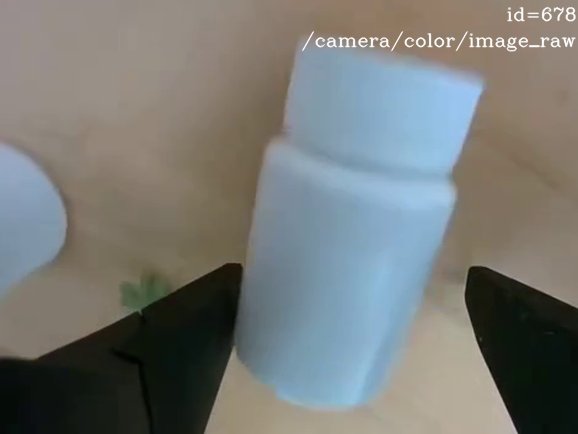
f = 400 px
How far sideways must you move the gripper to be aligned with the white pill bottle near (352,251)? left: 0.3 cm
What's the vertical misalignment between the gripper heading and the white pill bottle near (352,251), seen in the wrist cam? up: 2.3 cm
